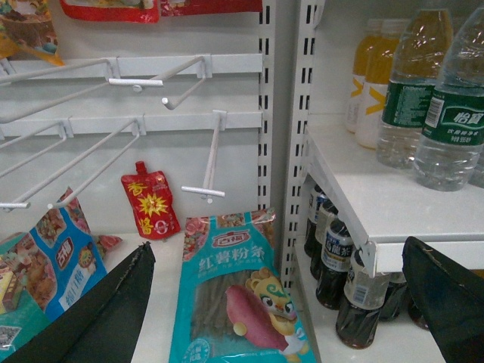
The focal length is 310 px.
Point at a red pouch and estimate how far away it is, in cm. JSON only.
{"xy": [151, 201], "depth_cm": 63.6}
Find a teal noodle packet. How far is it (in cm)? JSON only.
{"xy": [242, 294], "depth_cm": 47.6}
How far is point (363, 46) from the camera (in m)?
0.46
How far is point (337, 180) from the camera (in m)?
0.40
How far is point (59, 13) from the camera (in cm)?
46.2
